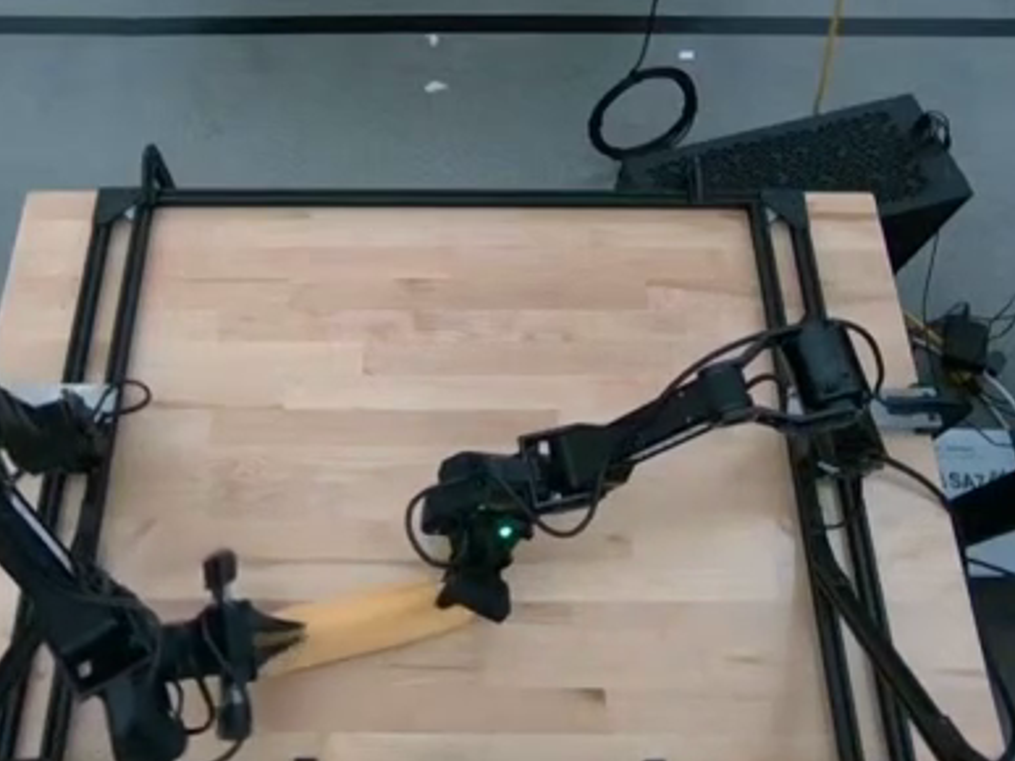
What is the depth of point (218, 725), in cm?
81.9
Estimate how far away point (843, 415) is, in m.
0.69
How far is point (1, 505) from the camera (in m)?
0.66
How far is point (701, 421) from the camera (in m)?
0.71
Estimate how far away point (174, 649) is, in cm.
80.1
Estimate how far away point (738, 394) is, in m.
0.70
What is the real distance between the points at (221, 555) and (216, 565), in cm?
1.1
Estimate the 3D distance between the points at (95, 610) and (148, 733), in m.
0.12
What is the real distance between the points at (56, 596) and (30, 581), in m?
0.03
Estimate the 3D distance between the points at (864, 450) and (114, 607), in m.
0.76
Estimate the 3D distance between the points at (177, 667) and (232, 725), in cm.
7.9
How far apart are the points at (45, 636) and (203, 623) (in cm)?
14.3
